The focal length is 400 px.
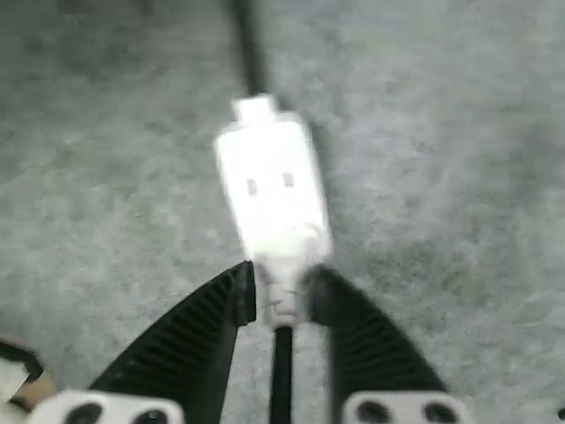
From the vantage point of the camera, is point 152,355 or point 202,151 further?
point 202,151

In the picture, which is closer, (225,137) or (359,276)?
(225,137)

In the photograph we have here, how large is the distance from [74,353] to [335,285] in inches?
6.34

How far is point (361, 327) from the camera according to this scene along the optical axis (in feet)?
0.334

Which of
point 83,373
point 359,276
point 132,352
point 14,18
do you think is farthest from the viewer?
point 83,373

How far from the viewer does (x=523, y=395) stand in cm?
21.3

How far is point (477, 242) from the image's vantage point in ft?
0.556

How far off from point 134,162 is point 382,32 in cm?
10.3

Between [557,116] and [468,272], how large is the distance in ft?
0.234

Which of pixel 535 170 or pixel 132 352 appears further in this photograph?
pixel 535 170

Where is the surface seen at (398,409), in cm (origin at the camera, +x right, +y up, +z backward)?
(2.3, -3.8, -7.6)

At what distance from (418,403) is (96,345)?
0.180 m

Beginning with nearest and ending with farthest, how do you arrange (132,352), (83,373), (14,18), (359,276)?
1. (132,352)
2. (14,18)
3. (359,276)
4. (83,373)

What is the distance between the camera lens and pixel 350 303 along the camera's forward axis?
4.41 inches

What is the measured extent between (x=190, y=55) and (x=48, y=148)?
6.9 centimetres

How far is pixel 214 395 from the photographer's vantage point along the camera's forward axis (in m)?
0.090

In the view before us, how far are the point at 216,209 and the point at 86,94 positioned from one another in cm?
6.4

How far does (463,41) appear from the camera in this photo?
5.33 inches

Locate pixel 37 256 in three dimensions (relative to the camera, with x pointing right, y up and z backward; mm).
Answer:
(-109, -22, -182)

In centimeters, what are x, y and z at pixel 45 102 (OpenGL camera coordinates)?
(-8.6, 3.9, -14.8)

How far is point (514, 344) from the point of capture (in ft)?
0.642

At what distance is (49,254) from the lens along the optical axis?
0.594 ft

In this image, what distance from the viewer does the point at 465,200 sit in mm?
161
